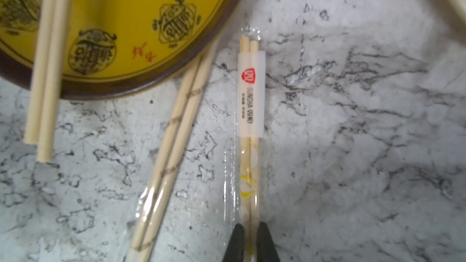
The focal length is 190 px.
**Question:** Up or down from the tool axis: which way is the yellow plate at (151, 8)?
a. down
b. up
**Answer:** b. up

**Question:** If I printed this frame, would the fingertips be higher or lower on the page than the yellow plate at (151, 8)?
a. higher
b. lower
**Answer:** b. lower

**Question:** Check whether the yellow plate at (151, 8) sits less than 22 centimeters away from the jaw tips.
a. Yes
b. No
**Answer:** a. Yes

